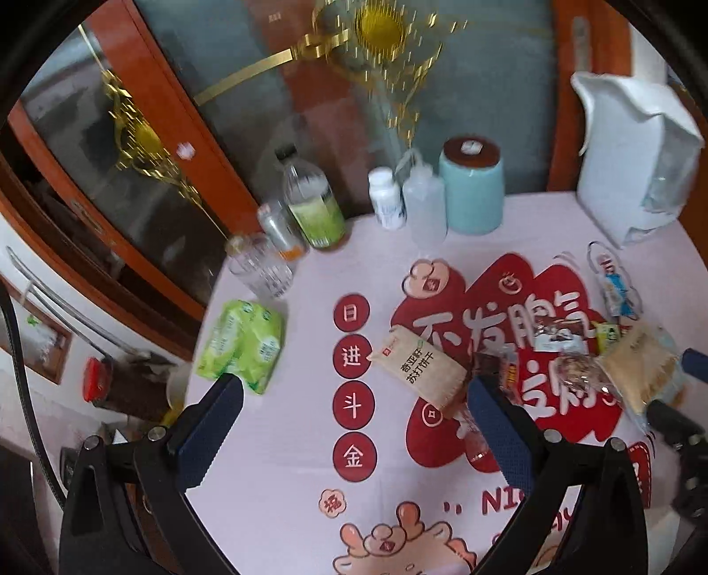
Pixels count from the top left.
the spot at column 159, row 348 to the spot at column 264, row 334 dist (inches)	42.5
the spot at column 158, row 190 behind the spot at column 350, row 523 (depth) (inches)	8.4
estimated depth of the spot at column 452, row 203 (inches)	14.4
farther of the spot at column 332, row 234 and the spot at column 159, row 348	spot at column 159, row 348
